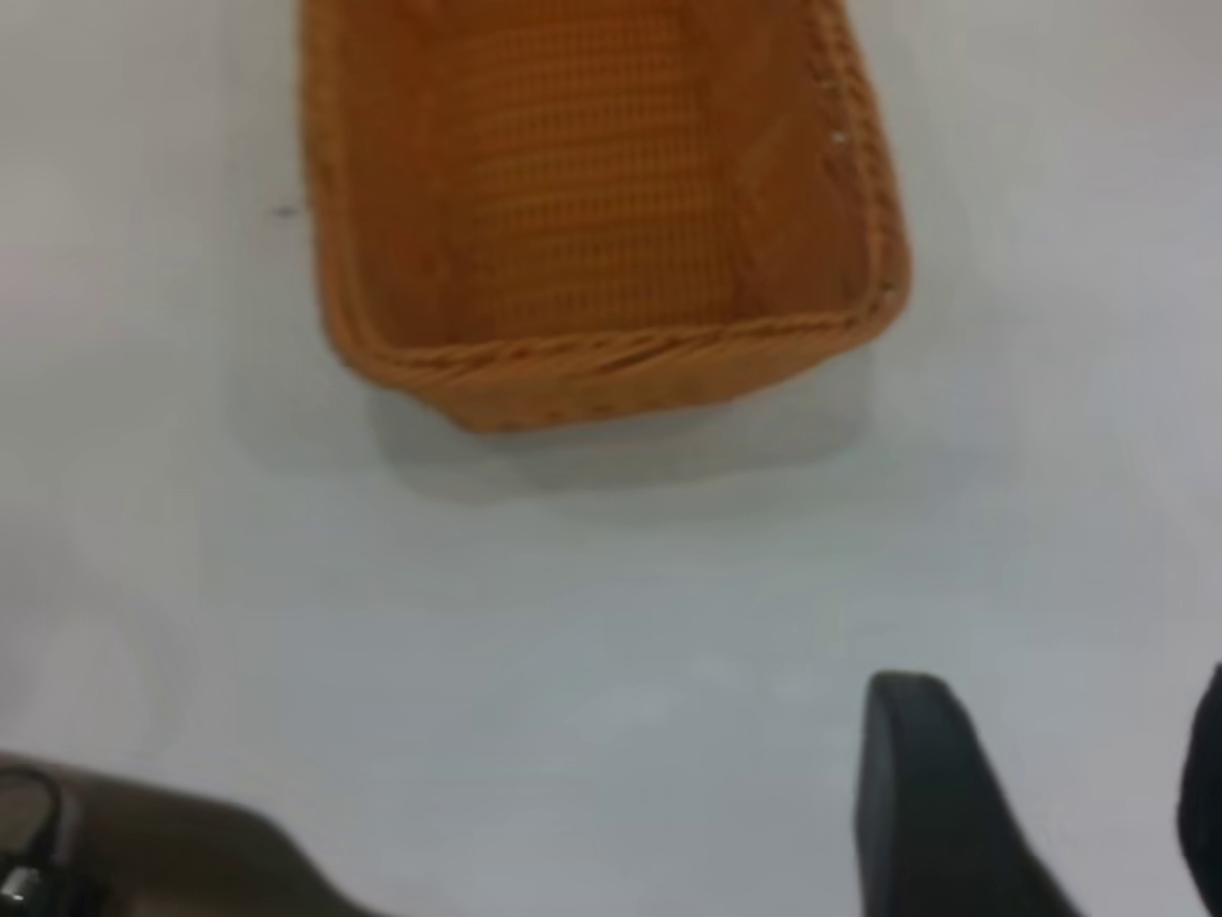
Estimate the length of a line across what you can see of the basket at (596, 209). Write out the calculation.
Actual size: about 20.1 cm
Opposite edges: (316, 215), (900, 215)
Apparent size = 900 - 316 = 584 px
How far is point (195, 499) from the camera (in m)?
0.46
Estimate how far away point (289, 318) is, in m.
0.49
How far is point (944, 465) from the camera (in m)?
0.47
